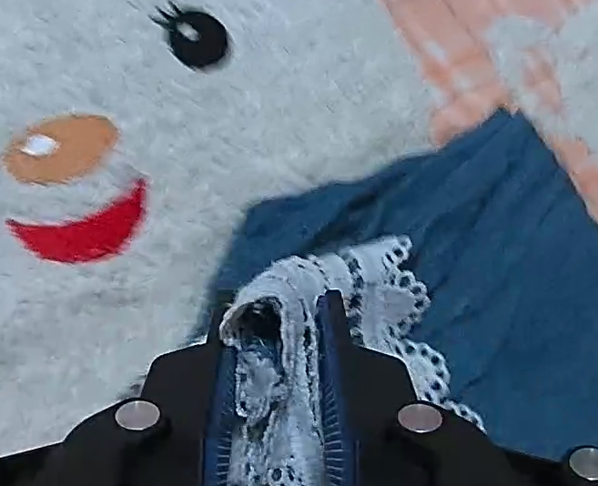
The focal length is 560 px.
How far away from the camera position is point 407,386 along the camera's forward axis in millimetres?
90

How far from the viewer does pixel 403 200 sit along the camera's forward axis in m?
0.17

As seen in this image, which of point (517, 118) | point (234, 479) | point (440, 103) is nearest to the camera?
point (234, 479)

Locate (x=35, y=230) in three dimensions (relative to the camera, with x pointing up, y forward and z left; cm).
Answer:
(0.2, 14.7, 7.4)

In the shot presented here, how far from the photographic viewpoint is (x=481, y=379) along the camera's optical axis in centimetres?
15.2

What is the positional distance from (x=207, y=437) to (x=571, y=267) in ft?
0.48

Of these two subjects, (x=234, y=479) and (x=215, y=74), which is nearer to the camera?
(x=234, y=479)

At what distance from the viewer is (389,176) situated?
17.6 cm

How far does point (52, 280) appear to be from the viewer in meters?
0.14

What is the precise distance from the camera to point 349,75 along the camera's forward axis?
21.1 centimetres

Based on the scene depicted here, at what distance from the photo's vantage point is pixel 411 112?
0.697ft

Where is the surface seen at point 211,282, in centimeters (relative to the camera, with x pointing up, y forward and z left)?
(-1.2, 15.9, 2.5)

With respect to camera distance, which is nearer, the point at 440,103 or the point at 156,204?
the point at 156,204

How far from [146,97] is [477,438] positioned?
14.8cm

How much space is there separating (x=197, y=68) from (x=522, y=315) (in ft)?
0.45

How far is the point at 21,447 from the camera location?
12.2 centimetres

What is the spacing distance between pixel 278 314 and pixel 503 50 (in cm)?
20.2

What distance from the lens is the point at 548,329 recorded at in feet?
0.54

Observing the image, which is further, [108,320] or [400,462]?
[108,320]

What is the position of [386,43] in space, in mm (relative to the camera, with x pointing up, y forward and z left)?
(84, 226, -38)

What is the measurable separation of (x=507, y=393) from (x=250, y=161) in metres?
0.11

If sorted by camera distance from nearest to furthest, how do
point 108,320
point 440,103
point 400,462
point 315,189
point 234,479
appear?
1. point 400,462
2. point 234,479
3. point 108,320
4. point 315,189
5. point 440,103

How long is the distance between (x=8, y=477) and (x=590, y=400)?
0.17m
